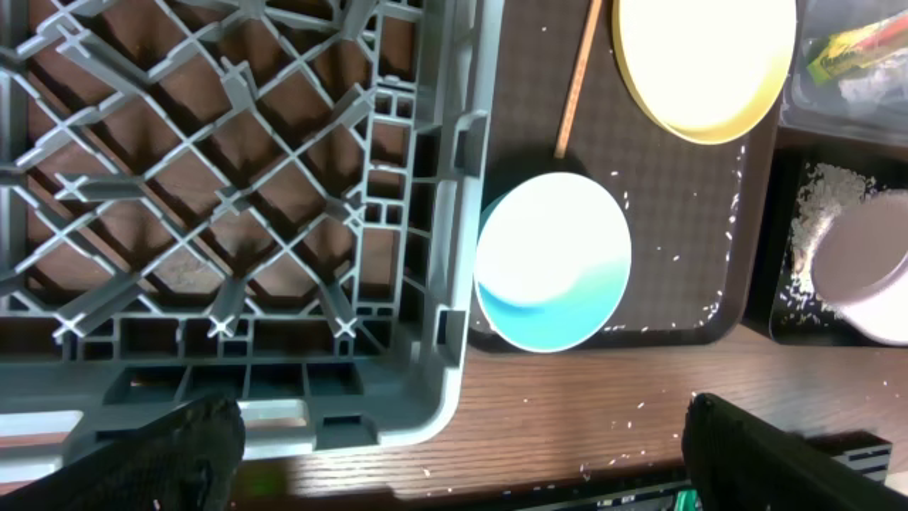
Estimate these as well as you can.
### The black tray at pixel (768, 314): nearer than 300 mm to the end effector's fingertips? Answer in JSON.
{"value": false}

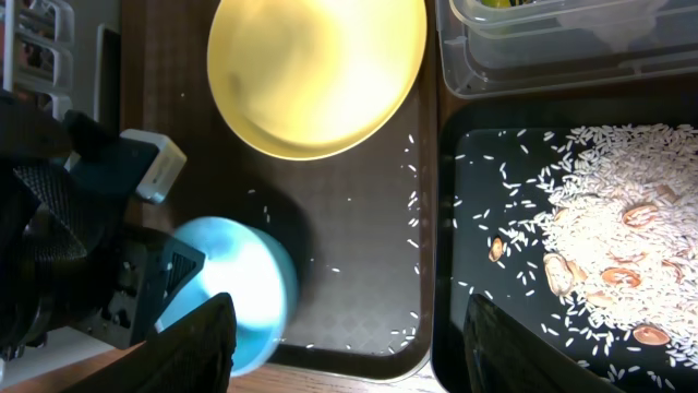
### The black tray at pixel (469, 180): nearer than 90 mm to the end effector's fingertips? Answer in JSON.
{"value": false}

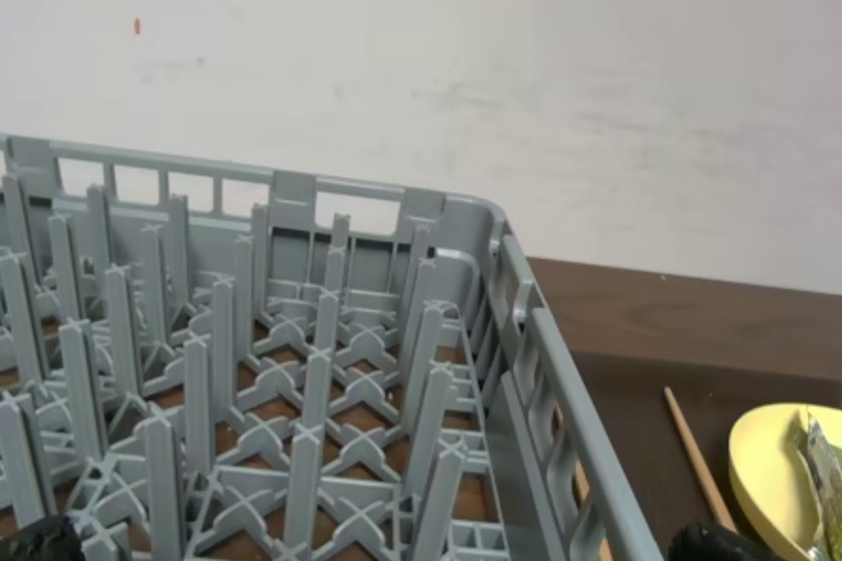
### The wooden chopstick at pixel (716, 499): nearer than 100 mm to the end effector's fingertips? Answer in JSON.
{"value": false}

